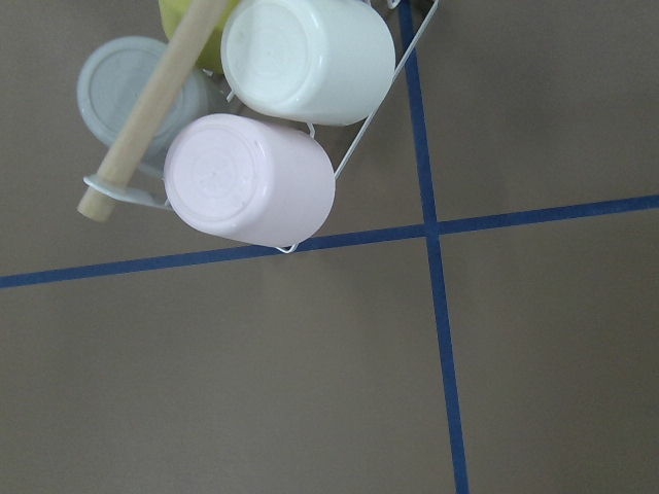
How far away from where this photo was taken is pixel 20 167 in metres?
0.409

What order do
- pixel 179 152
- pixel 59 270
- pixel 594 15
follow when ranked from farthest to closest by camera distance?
pixel 59 270
pixel 594 15
pixel 179 152

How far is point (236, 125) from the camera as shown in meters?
0.225

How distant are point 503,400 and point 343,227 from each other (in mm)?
183

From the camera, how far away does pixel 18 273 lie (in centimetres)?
41.2

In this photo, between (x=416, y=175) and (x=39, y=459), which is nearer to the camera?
(x=416, y=175)

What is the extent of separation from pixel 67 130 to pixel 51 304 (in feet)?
0.488

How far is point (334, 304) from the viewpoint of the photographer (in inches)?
15.07

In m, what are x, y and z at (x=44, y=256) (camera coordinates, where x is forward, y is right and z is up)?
(0.409, -0.244, -0.006)

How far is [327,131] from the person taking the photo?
0.379m

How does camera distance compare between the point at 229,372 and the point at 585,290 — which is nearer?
the point at 585,290

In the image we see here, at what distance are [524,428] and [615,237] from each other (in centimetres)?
16.1

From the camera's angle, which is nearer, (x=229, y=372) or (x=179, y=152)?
(x=179, y=152)

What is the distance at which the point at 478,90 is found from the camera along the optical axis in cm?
36.7

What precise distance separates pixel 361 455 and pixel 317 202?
0.735 ft

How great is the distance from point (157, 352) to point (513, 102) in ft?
1.141

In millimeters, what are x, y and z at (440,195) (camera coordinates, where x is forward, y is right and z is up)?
(372, 85, 43)

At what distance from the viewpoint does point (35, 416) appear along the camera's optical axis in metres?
0.413

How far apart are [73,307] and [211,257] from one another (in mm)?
129

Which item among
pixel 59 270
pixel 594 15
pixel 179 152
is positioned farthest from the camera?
pixel 59 270

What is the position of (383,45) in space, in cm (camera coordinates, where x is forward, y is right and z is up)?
(26.8, 3.0, 11.4)

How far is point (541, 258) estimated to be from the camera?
365mm

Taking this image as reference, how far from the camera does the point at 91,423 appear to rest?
16.03 inches
